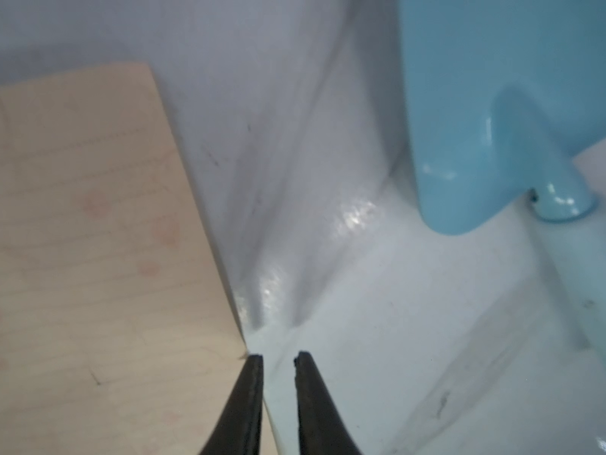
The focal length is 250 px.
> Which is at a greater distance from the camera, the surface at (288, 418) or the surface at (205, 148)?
The surface at (288, 418)
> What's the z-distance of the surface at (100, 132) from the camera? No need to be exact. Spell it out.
Sixty-seven millimetres
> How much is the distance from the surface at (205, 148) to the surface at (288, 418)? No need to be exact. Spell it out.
One hundred thirty-one millimetres
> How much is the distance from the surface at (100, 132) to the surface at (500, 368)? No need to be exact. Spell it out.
One hundred ninety-three millimetres
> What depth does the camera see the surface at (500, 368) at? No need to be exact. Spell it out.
One hundred thirty-nine millimetres
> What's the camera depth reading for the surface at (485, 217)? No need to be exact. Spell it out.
Ninety-two millimetres
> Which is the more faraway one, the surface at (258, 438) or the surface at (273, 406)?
The surface at (273, 406)
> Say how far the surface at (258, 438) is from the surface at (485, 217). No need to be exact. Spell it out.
One hundred one millimetres
